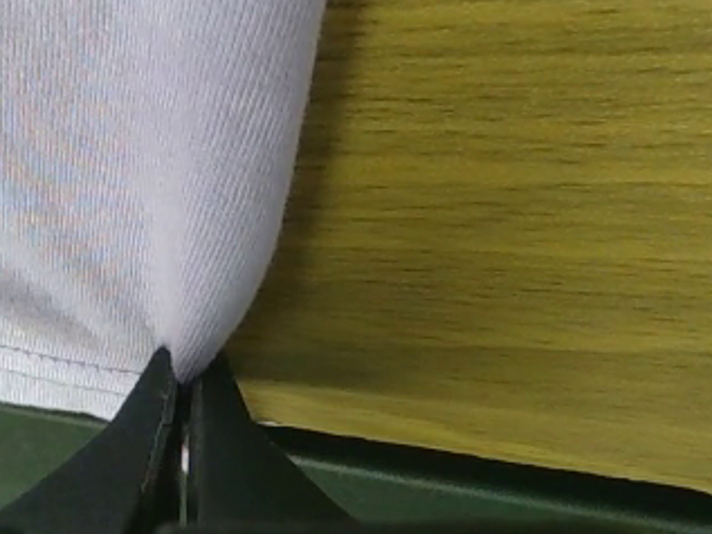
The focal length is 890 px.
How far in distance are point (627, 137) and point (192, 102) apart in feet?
0.15

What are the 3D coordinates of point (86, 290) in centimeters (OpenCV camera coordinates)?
(-4.1, 0.4, 12.9)

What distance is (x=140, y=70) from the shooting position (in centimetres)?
9.8

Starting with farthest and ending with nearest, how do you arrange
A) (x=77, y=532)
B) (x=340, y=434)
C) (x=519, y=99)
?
(x=340, y=434), (x=519, y=99), (x=77, y=532)

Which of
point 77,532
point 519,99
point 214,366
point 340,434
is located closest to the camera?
point 77,532

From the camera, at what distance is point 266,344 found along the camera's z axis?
0.14m

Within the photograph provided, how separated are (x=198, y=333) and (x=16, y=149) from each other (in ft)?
0.12

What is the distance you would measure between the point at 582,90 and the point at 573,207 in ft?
0.05

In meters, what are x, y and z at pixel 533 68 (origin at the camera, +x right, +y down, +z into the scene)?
(0.017, -0.020, 0.091)

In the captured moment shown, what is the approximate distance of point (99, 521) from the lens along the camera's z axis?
0.251 feet

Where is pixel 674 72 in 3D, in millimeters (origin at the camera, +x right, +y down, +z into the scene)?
(30, -18, 88)

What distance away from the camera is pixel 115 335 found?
5.39 inches

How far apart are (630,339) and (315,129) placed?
0.162 feet

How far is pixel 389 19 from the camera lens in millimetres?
90

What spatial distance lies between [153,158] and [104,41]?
1.6cm

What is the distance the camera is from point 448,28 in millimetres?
89

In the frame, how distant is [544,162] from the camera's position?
0.10 m

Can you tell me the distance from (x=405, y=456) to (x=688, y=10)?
0.10 meters

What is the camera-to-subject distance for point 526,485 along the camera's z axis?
0.506 ft

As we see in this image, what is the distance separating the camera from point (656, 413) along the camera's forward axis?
129 mm

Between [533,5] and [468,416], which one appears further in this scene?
[468,416]

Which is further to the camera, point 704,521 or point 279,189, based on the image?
point 704,521

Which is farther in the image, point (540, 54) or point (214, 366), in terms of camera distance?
point (214, 366)
